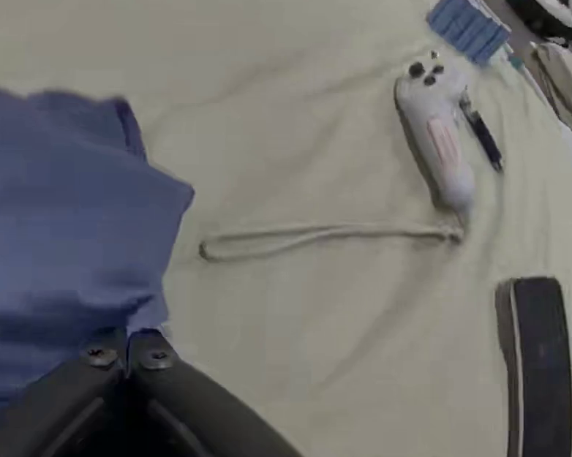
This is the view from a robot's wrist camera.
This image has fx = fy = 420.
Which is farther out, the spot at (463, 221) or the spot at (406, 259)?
spot at (463, 221)

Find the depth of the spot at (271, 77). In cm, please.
27.2

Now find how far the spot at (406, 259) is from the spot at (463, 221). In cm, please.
7.5

